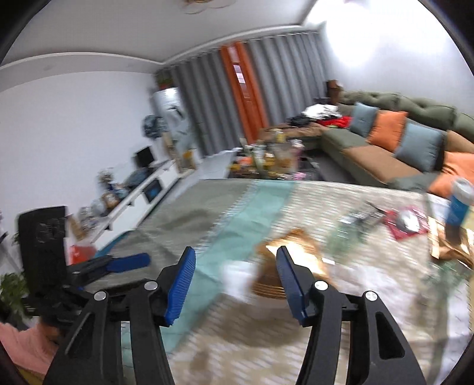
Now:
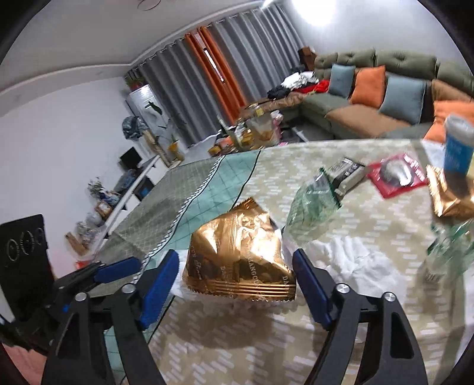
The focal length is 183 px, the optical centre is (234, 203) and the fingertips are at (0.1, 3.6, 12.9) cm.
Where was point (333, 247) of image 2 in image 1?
[357, 272]
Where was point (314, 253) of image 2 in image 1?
[344, 275]
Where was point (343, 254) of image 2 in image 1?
[366, 278]
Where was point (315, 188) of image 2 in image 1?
[349, 226]
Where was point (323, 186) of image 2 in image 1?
[353, 225]
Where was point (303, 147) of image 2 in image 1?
[333, 187]
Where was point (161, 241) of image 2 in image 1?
[198, 249]
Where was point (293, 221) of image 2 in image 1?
[326, 249]
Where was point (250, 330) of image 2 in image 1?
[291, 333]
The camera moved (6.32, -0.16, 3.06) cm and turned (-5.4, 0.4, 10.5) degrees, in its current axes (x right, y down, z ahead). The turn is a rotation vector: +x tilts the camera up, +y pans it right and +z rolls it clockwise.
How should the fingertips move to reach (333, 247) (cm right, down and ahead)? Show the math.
Same point in image 1: (357, 272)
Lens distortion: too large to triangulate
Depth ≈ 13.2 cm
Right of the camera ≈ 8.2 cm
Down from the camera ≈ 3.6 cm
From the fingertips = (right, down, depth) − fingertips = (8.2, 3.6, 13.2) − (0.1, 3.6, 12.9) = (8.1, 0.0, 0.3) cm
If I closed now, would that point be between the fingertips? no
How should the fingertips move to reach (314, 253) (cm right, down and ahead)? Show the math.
Same point in image 1: (344, 275)
Lens distortion: too large to triangulate
Depth ≈ 14.1 cm
Right of the camera ≈ 6.8 cm
Down from the camera ≈ 4.2 cm
From the fingertips = (right, down, depth) − fingertips = (6.8, 4.2, 14.1) − (0.1, 3.6, 12.9) = (6.7, 0.6, 1.2) cm
If I closed now, would that point be between the fingertips? no
